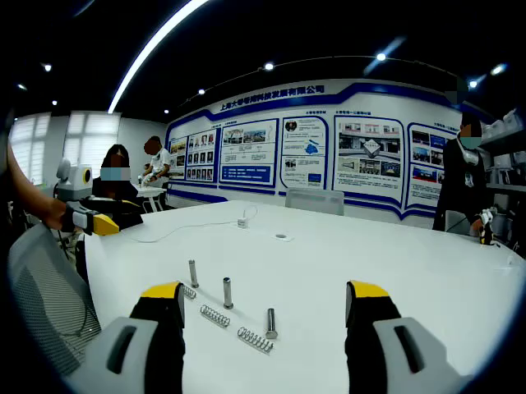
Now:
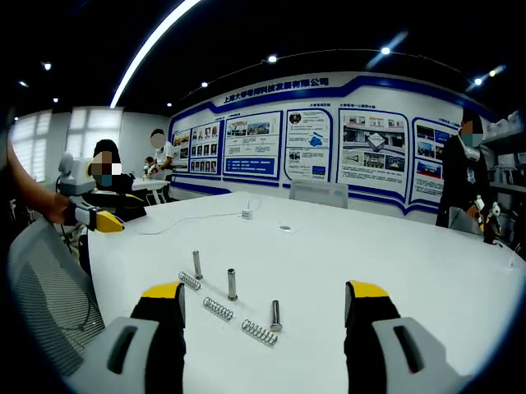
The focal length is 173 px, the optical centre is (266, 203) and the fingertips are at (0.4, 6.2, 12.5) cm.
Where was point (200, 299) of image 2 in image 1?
[196, 306]
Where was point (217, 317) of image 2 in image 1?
[214, 324]
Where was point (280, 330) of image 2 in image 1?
[276, 337]
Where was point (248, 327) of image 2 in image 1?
[244, 334]
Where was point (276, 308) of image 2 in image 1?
[271, 315]
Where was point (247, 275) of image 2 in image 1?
[243, 284]
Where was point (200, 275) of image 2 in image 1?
[196, 284]
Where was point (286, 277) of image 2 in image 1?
[281, 286]
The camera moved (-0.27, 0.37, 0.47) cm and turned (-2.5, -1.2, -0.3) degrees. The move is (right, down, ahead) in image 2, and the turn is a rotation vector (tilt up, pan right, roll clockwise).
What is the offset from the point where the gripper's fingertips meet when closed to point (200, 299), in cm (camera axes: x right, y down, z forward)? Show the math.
Same point in image 1: (196, 306)
Lens distortion: too large to triangulate
Depth by eye ≈ 24.0 cm
Right of the camera ≈ -10.9 cm
Down from the camera ≈ 15.9 cm
Offset = (right, down, depth) - fingertips = (-10.9, 15.9, 24.0) - (0.4, 6.2, 12.5) = (-11.3, 9.7, 11.5) cm
Would the fingertips close on that exact spot? no
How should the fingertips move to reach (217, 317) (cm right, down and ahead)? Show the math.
Same point in image 1: (214, 324)
Lens distortion: too large to triangulate
Depth by eye ≈ 20.8 cm
Right of the camera ≈ -7.2 cm
Down from the camera ≈ 16.8 cm
Offset = (right, down, depth) - fingertips = (-7.2, 16.8, 20.8) - (0.4, 6.2, 12.5) = (-7.6, 10.6, 8.3) cm
Would the fingertips close on that exact spot? no
